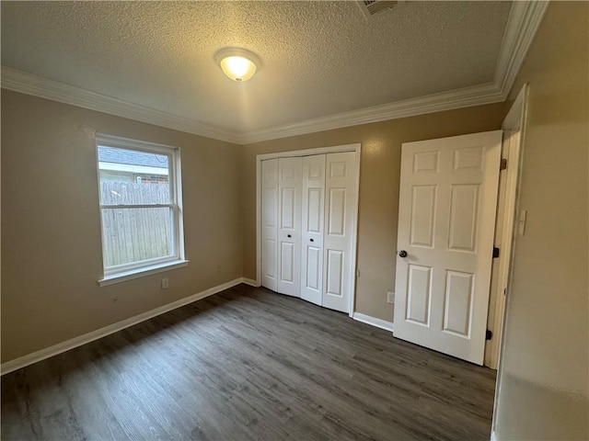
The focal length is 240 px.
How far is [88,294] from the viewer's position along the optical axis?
7.80 feet

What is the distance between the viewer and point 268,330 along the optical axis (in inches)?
103

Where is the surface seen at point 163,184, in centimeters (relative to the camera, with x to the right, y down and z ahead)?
(-165, -46, 304)

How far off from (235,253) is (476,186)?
10.6ft

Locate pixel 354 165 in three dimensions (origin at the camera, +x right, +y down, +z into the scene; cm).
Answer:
(70, -64, 281)

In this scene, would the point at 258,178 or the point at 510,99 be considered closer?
the point at 510,99

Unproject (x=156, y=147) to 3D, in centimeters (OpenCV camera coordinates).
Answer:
(-166, -88, 290)

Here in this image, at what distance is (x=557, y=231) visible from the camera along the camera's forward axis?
89 centimetres

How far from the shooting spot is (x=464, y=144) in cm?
206

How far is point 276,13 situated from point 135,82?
1.47 meters

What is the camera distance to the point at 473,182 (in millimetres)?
2049

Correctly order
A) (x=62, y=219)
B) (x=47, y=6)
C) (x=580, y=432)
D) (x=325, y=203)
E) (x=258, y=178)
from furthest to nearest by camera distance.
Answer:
(x=258, y=178) > (x=325, y=203) > (x=62, y=219) > (x=47, y=6) > (x=580, y=432)

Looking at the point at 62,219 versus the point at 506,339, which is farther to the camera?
the point at 62,219

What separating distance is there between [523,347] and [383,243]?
5.15ft

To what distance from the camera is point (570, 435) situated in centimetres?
74

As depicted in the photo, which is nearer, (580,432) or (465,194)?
(580,432)

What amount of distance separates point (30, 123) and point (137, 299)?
75.3 inches

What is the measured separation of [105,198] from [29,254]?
748mm

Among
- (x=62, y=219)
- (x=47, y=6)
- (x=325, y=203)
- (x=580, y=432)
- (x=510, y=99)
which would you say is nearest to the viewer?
(x=580, y=432)

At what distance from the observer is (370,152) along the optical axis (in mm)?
2688

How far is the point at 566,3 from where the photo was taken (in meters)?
0.87

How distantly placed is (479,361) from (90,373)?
328cm

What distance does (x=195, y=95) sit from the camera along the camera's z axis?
229 cm
